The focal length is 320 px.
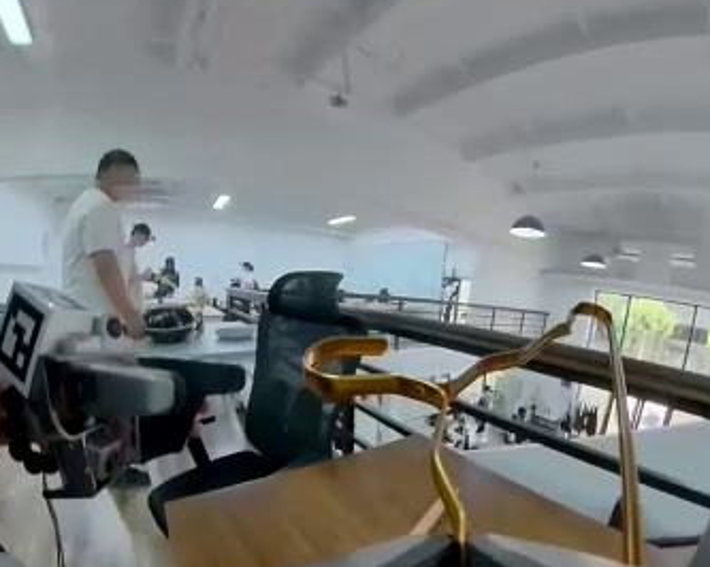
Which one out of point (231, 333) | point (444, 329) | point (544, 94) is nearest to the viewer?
point (444, 329)

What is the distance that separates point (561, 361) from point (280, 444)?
1010 mm

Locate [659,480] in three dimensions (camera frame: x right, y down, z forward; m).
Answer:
(0.579, 0.359, 0.354)

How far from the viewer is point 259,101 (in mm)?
4231

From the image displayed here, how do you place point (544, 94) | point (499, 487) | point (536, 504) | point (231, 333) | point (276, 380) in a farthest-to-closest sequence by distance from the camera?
point (544, 94) > point (231, 333) > point (276, 380) > point (499, 487) > point (536, 504)

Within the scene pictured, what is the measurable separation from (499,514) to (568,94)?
4552 millimetres

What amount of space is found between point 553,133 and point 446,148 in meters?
1.857

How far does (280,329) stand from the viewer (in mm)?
1273

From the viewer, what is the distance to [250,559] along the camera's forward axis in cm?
35.6

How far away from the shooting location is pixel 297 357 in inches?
46.72

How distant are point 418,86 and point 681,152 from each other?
11.633 feet

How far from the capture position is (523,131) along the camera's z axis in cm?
441.0

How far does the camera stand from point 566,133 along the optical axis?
12.592ft

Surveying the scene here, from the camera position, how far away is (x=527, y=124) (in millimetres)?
4216

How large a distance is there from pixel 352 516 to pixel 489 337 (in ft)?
1.778

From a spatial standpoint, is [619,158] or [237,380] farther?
[619,158]

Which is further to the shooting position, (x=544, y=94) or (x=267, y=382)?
(x=544, y=94)

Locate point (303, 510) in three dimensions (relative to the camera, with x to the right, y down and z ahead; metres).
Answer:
(-0.110, 0.372, 0.473)

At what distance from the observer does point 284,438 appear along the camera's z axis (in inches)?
43.91

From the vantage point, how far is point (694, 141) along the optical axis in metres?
2.573

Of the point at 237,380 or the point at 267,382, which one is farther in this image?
the point at 267,382

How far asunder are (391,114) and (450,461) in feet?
16.971

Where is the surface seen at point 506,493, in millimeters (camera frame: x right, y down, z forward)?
(275, 398, 476)
